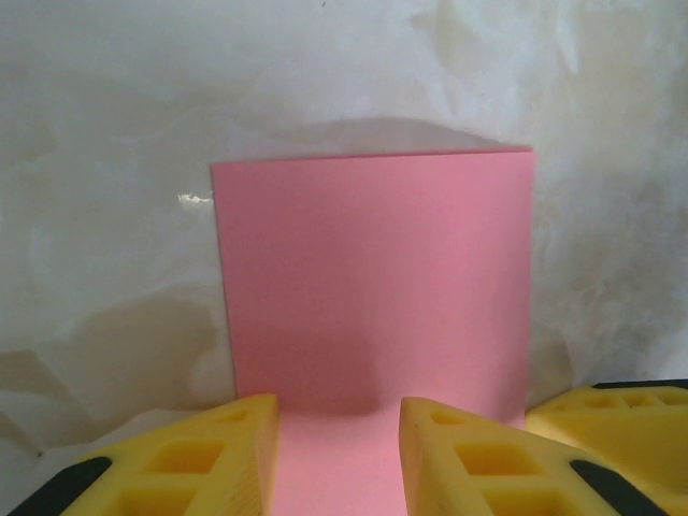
(1) My fingers need to get to the pink paper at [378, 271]. Left or right, up or down, forward or back, by how much each? I need it in centimeters. Format: JSON Count right and down and forward as positive.
Solution: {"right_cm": 0.9, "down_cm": -2.4, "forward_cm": 2.4}
